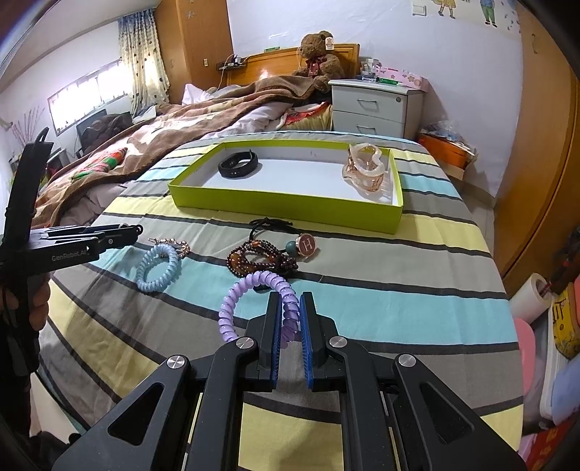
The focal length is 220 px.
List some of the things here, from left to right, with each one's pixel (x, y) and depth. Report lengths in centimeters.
1. brown blanket: [146, 142], 81.4 cm
2. light blue spiral hair tie: [160, 284], 17.9 cm
3. black bracelet: [228, 168], 32.1 cm
4. brown beaded bracelet: [279, 262], 17.8 cm
5. green and white box: [297, 180], 28.3 cm
6. black bracelet: [305, 245], 18.9 cm
7. brown teddy bear: [324, 67], 92.0 cm
8. white nightstand: [359, 106], 87.5 cm
9. pink tissue box: [405, 78], 82.9 cm
10. orange storage box: [442, 150], 89.4 cm

